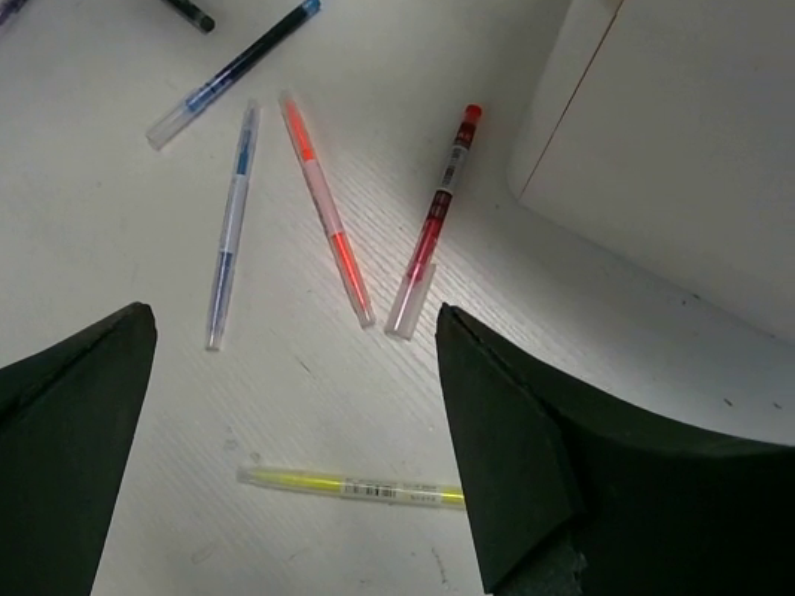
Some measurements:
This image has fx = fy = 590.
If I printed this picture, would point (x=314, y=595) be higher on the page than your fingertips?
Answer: no
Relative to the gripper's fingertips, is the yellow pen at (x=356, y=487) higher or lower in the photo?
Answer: lower
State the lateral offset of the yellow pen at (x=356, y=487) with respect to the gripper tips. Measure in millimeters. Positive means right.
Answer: +25
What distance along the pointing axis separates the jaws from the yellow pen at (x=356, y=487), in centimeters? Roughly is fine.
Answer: 1
